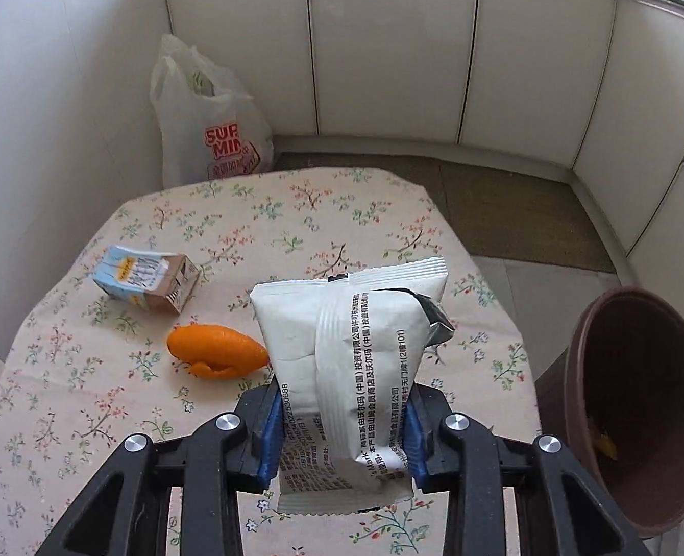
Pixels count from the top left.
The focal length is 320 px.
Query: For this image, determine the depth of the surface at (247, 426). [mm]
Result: Somewhere near 82mm.
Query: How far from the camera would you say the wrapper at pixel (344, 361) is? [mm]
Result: Roughly 94mm from the viewpoint.
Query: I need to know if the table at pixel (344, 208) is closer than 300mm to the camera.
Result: No.
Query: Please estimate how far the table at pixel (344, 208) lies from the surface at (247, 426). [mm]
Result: I'd say 306mm.
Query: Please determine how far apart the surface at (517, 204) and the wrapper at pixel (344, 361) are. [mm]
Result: About 866mm, straight-line.
